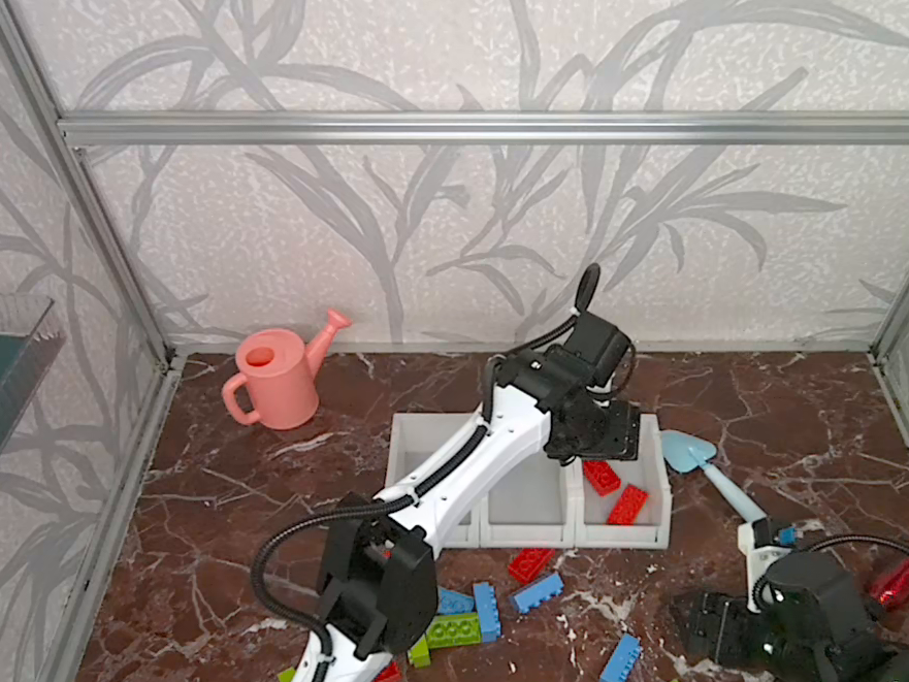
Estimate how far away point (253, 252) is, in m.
1.134
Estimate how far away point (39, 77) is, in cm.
89.6
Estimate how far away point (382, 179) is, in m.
1.037
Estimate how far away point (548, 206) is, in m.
1.076
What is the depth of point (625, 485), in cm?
103.6
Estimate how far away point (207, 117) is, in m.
0.956
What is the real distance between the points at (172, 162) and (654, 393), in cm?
76.1
